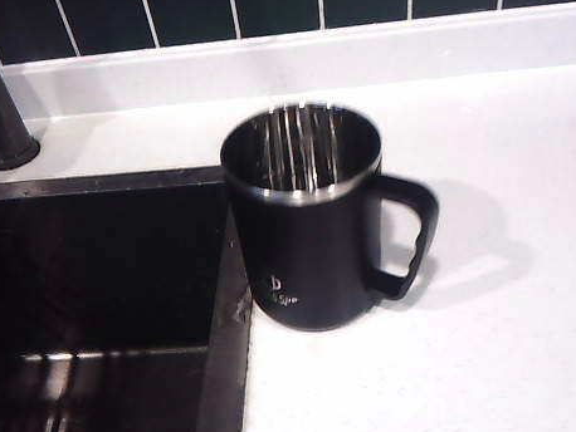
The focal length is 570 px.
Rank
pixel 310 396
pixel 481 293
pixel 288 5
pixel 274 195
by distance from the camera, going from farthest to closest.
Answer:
pixel 288 5 > pixel 481 293 > pixel 310 396 > pixel 274 195

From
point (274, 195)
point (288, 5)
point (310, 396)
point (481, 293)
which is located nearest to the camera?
point (274, 195)

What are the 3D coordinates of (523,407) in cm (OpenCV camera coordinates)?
(12.0, 9.8, 29.2)

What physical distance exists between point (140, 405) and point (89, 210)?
7.89 inches

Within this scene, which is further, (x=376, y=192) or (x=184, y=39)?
(x=184, y=39)

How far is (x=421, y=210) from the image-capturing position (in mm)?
278

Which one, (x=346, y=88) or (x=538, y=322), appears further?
(x=346, y=88)

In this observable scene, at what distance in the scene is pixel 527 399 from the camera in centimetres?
29.5

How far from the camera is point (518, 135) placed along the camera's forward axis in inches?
18.48

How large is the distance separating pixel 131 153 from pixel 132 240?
0.079 m

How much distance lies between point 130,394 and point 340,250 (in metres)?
0.351

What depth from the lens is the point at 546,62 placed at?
53.3 centimetres

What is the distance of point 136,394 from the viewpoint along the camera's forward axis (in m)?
0.552

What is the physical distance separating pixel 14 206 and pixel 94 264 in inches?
3.30

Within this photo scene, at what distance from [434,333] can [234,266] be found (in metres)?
0.137

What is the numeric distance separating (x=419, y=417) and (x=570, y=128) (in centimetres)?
29.1

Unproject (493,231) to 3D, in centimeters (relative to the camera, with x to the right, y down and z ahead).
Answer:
(13.8, 1.1, 39.0)

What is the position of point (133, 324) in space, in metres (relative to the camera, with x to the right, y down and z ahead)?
(-0.155, 0.109, 0.567)

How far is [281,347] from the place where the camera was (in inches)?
13.26

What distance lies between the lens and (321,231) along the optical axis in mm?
286

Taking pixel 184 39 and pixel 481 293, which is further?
pixel 184 39

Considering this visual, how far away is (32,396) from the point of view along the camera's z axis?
564mm

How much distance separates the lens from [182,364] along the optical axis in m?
0.574
